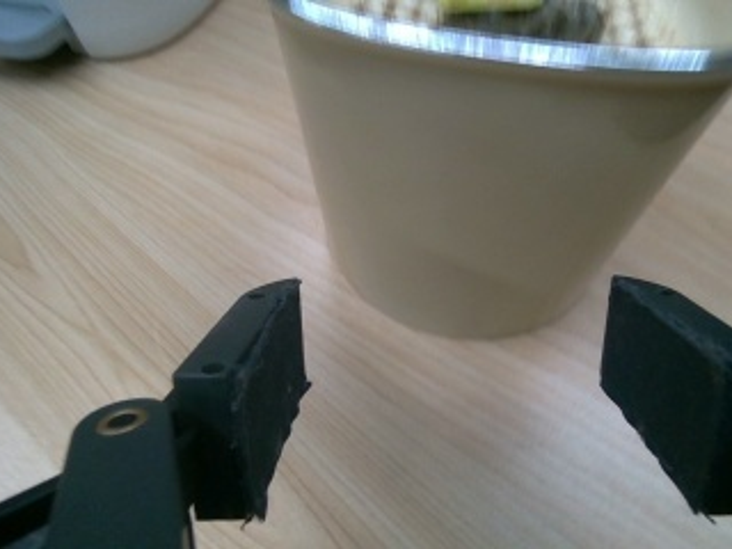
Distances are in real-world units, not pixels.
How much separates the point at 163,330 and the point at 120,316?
0.068ft

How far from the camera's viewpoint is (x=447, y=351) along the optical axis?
0.207 m

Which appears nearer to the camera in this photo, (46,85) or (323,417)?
(323,417)

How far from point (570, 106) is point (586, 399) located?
0.416 ft

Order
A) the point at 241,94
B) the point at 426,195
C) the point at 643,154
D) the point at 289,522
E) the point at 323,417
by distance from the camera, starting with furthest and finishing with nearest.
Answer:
1. the point at 241,94
2. the point at 323,417
3. the point at 289,522
4. the point at 426,195
5. the point at 643,154

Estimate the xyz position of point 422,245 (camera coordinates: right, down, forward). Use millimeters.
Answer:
(19, -10, 168)

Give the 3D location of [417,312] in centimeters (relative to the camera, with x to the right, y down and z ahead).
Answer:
(2.1, 1.5, 20.2)

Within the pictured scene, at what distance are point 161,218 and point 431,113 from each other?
175mm

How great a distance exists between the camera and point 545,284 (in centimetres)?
18.1

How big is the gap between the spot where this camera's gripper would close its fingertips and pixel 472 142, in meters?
0.044

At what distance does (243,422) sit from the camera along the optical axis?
0.068 m

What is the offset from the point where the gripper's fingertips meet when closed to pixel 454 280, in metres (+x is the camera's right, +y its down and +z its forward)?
(0.013, -0.004, 0.067)

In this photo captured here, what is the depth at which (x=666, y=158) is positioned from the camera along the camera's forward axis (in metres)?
0.133

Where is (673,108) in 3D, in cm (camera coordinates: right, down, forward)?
(7.5, -4.0, 11.4)

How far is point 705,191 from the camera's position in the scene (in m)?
0.257

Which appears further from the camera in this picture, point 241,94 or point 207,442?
point 241,94

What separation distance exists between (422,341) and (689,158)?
200 mm

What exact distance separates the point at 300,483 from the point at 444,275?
90mm

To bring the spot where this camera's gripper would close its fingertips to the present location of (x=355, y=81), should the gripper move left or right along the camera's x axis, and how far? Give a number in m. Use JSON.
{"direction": "left", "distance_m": 0.021}

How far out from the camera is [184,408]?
69mm

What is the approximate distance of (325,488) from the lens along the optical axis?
0.177m

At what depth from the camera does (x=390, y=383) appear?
20.0cm

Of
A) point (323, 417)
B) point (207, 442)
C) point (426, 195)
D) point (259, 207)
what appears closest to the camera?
point (207, 442)

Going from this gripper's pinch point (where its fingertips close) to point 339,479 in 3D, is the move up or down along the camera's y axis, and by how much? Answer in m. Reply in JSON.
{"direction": "down", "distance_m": 0.067}

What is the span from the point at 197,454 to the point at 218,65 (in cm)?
31.5

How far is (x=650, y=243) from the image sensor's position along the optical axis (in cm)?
23.7

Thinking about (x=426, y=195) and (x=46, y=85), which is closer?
(x=426, y=195)
